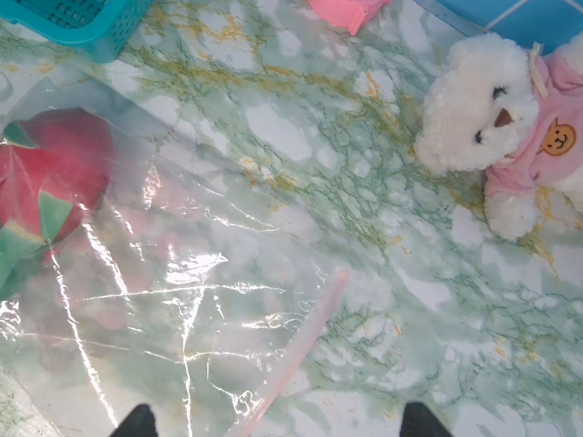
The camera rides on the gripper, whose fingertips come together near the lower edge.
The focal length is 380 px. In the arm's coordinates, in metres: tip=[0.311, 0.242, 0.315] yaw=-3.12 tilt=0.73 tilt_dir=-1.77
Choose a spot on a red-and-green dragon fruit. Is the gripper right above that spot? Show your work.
Red-and-green dragon fruit: pixel (49, 173)
Where the gripper would land: (213, 339)
Offset right in the image: about -0.145 m
Offset up in the image: about 0.128 m
Image right, in the arm's axes = (cos(yaw), sin(yaw)) = (cos(-3.12), sin(-3.12)) = (-1.000, -0.022)
Image up, in the arm's axes = (-sin(yaw), cos(yaw)) = (0.022, -1.000)
Move = offset right * image right + offset up * image up = -0.145 * (-1.000, -0.022) + 0.128 * (0.022, -1.000) = (0.148, -0.125) m
Goal = tip + move = (0.311, 0.242) + (0.148, -0.125) = (0.459, 0.117) m
Length of the move = sqrt(0.148^2 + (-0.125)^2) = 0.194 m
Lined up (within 0.02 m)? 0.194 >= 0.02, so no
